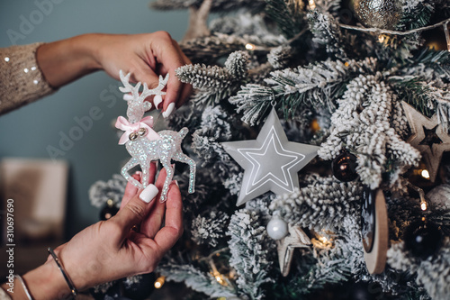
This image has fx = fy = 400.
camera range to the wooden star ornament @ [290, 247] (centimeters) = 41.2
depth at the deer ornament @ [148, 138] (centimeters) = 41.4
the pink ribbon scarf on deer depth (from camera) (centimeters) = 41.7
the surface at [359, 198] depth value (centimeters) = 37.0
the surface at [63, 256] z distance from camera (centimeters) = 38.4
